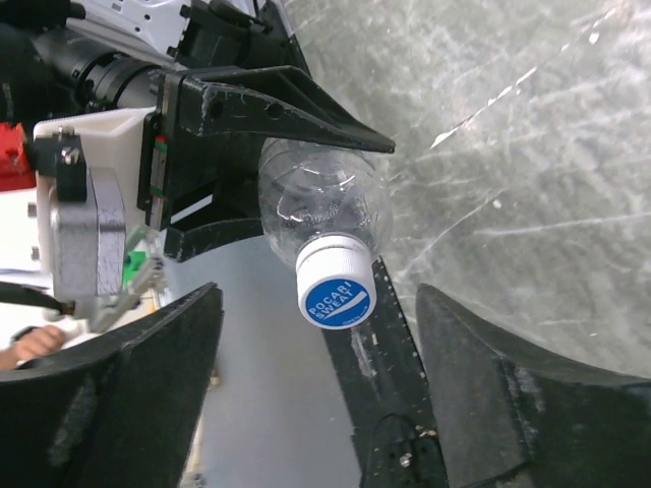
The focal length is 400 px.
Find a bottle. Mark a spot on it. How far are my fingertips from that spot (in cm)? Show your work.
Where the fingertips would meet: pixel (318, 291), depth ≈ 14.9 cm
Bottle: pixel (323, 195), depth ≈ 18.3 cm
Forward = object depth - fingertip depth = 18.3 - 14.9 = 3.4 cm
Right of the fingertips ≈ 0.1 cm
Down from the fingertips ≈ -4.0 cm
Distance = √(forward² + right² + down²) = √(3.4² + 0.1² + (-4.0)²) = 5.3 cm
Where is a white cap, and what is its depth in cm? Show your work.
Pixel: (338, 297)
Opposite edges: (333, 235), (339, 329)
Size in the image = √((339 - 333)² + (329 - 235)²) = 94 px
Actual size ≈ 3.7 cm
Depth = focal length · actual size / size in the image = 400 · 3.7 / 94 = 15.7 cm
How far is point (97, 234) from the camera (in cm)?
13.9
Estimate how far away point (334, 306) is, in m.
0.148
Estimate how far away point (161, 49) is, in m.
0.454
